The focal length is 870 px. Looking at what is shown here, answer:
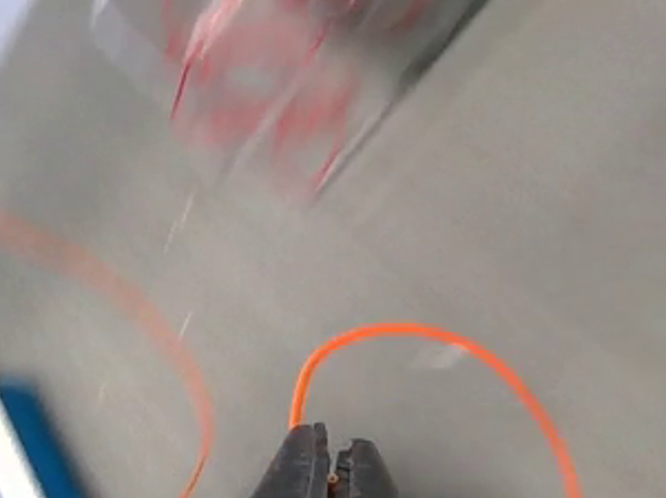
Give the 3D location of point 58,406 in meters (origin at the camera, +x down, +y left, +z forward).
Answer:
(0.095, 0.166, 0.519)

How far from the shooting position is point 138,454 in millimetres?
473

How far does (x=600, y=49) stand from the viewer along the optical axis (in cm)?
38.3

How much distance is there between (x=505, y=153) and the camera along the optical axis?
39.5 centimetres

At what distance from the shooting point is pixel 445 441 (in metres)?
0.375

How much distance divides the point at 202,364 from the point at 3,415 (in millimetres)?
131

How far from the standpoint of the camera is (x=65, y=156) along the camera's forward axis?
0.573m

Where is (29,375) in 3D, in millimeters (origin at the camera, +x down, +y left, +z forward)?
(79, 190, 540)

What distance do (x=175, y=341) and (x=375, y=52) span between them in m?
0.191

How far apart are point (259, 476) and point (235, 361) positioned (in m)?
0.062

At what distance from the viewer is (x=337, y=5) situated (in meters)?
0.400

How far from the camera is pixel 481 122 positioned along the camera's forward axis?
1.335 feet

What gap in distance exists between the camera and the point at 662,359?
0.333 metres

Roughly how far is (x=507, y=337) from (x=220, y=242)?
0.178 m

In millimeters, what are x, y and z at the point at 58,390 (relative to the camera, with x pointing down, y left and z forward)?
(86, 167, 523)

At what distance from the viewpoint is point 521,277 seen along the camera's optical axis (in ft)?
1.231

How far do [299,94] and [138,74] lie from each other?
134mm

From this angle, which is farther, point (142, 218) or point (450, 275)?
point (142, 218)

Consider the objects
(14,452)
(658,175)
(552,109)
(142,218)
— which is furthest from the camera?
(142,218)

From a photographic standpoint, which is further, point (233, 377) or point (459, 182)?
point (233, 377)

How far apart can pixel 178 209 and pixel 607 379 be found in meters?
0.266

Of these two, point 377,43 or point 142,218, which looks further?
point 142,218

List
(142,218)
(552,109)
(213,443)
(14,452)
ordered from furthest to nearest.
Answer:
(142,218) → (14,452) → (213,443) → (552,109)
